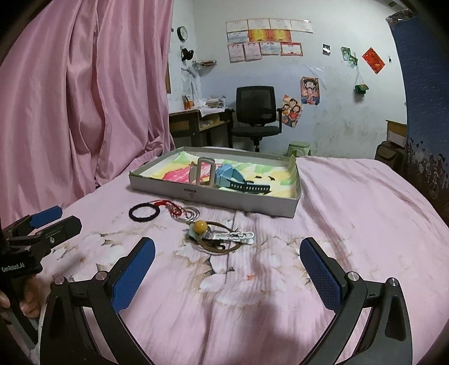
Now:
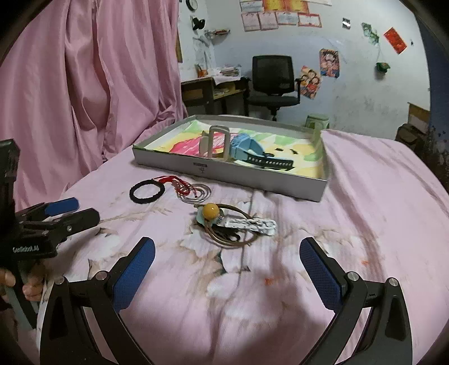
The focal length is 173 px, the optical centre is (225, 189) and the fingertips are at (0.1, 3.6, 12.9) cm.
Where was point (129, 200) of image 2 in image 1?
[129, 218]
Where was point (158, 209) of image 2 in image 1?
[156, 226]
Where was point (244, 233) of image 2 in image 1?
[228, 243]
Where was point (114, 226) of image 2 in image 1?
[118, 238]
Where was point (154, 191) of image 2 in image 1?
[151, 212]
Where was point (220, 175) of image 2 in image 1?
[206, 199]
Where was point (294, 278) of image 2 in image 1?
[269, 272]
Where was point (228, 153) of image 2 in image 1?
[214, 181]
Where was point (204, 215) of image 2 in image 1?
[195, 229]
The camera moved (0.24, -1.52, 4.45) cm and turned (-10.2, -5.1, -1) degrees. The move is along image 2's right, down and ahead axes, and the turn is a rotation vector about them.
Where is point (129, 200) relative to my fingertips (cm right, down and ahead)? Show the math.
Same point in image 1: (129, 218)
Lens distortion: too large to triangulate
Depth ≈ 21.6 cm
Right of the camera ≈ -13.5 cm
Down from the camera ≈ 1.6 cm
Offset = (right, down, depth) - fingertips = (-13.5, 1.6, 21.6) - (0.1, 3.6, 12.9) = (-13.6, -2.0, 8.7) cm
If I closed now, would that point be between the fingertips? no
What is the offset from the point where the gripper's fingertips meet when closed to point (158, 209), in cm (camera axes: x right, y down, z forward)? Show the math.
Same point in image 1: (156, 226)
Lens distortion: too large to triangulate
Depth ≈ 20.2 cm
Right of the camera ≈ -8.3 cm
Down from the camera ≈ 2.5 cm
Offset = (right, down, depth) - fingertips = (-8.3, 2.5, 20.2) - (0.1, 3.6, 12.9) = (-8.4, -1.1, 7.3) cm
If I closed now, would that point be between the fingertips? no
